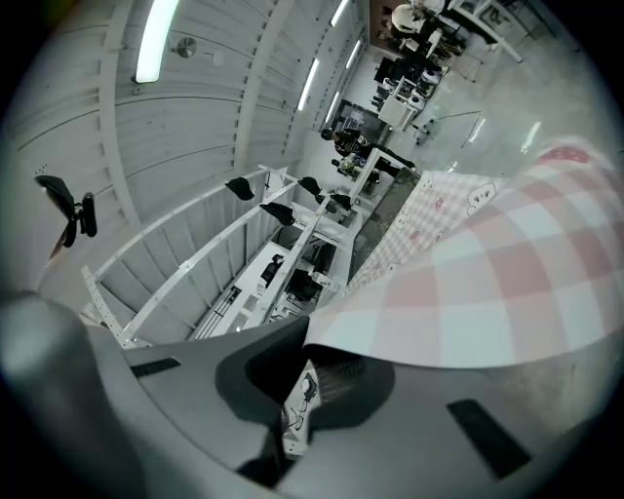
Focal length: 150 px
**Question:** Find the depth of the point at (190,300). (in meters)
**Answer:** 0.68 m

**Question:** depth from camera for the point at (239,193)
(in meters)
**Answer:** 1.03 m

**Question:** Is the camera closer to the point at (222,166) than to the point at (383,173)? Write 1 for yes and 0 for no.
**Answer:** 1

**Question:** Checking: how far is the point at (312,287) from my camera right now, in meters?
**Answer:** 1.62 m

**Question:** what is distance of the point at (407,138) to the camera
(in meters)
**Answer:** 2.32 m

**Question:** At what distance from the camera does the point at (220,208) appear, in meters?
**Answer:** 1.09 m

